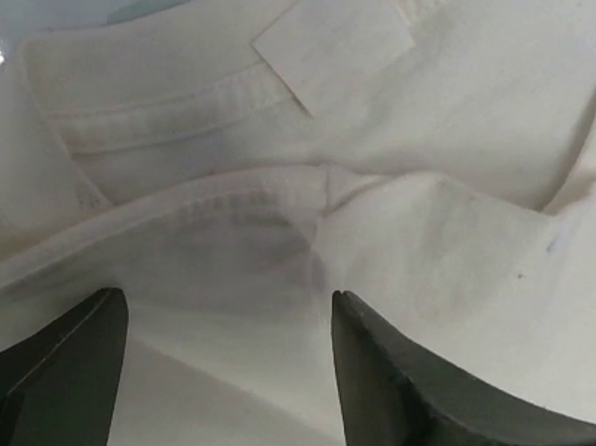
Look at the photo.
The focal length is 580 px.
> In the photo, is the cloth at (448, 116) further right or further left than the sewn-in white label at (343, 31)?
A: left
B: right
B
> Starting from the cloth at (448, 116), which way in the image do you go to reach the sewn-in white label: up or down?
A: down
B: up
B
